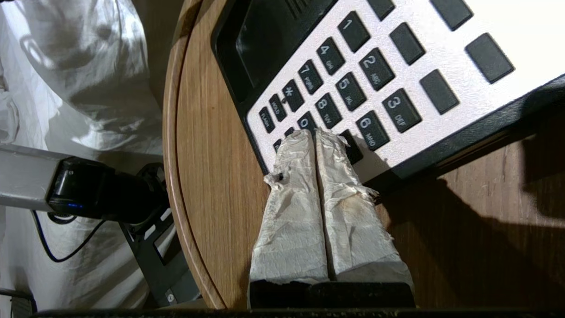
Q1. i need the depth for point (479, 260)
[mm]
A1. Depth: 140 mm.

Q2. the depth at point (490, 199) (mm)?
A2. It's 134 mm away.

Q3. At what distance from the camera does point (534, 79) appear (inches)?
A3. The depth is 3.4 in.

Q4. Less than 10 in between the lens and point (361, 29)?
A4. Yes

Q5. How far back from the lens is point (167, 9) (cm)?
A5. The depth is 44.9 cm.

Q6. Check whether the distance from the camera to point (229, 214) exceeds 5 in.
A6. Yes

